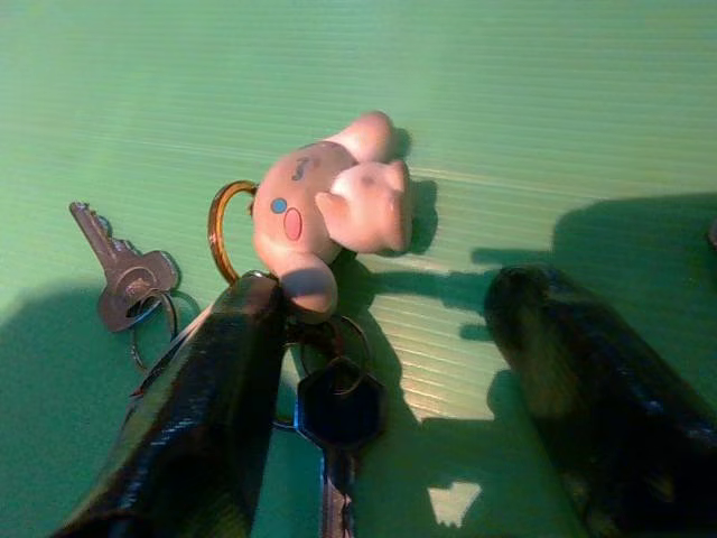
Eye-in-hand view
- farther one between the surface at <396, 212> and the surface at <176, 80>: surface at <176, 80>
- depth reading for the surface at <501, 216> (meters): 0.111
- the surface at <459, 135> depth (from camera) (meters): 0.119
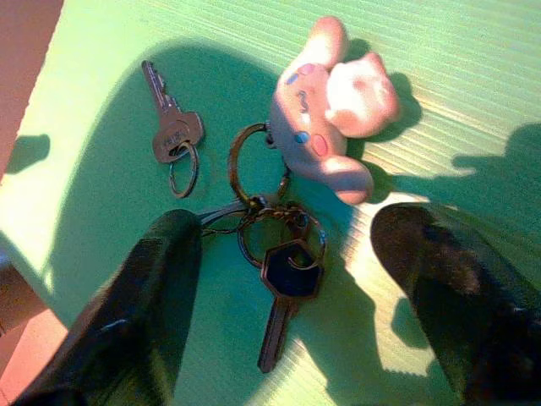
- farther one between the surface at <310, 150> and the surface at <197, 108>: surface at <197, 108>
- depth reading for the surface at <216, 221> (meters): 0.126
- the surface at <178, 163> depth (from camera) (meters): 0.150
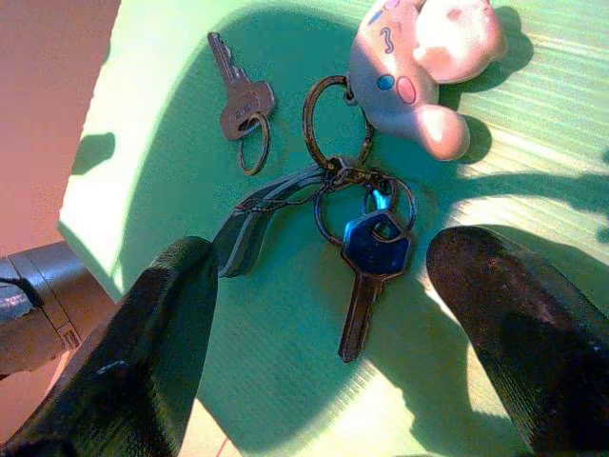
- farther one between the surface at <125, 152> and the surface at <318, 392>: surface at <125, 152>
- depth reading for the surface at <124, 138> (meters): 0.210
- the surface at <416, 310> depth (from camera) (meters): 0.107
